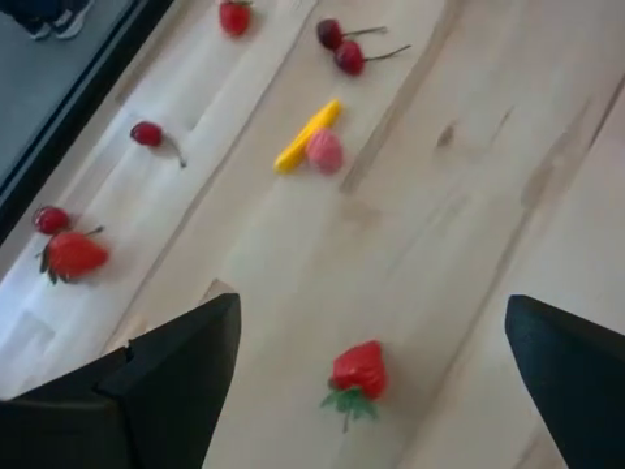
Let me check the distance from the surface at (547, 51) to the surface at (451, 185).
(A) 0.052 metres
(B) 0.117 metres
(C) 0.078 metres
(B) 0.117 metres
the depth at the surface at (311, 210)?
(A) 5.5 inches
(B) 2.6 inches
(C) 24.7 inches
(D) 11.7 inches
(D) 11.7 inches
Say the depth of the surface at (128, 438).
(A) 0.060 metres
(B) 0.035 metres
(A) 0.060 metres
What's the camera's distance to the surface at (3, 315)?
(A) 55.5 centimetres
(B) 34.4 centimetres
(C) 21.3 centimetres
(B) 34.4 centimetres
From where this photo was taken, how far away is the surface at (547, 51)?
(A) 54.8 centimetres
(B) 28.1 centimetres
(B) 28.1 centimetres
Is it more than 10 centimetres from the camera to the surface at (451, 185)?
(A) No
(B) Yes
(B) Yes
